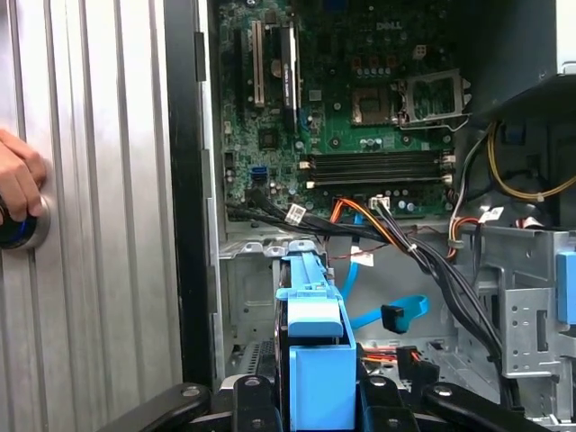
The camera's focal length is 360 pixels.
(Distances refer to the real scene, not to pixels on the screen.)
how far apart the point at column 532, row 355 and the point at column 204, row 147
No need to be exact. -> 26 centimetres
Can you see whether the point at column 368, row 393 or the point at column 557, row 388 is farther from the camera? -> The point at column 557, row 388
is the point at column 264, row 175 more distant from the lens than the point at column 532, row 355 -> Yes
Distance to the point at column 264, row 224 exceeds distance to the point at column 204, row 147 by how much? No need to be exact. -> 16 centimetres
does the camera sit more than 90 centimetres from the point at column 40, row 406 -> No
